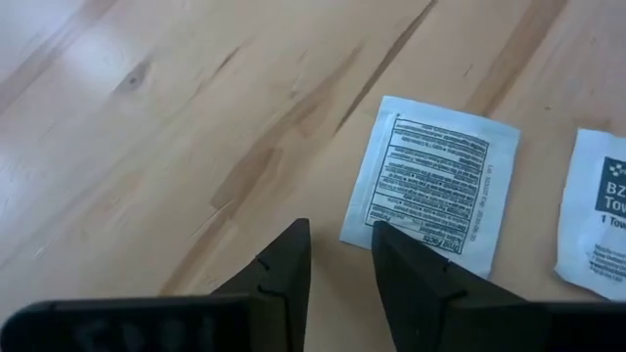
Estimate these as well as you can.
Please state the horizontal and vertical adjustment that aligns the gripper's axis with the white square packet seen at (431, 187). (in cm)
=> Right: 3.1 cm and up: 1.4 cm.
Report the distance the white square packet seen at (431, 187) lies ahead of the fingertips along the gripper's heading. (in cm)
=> 0.7 cm.
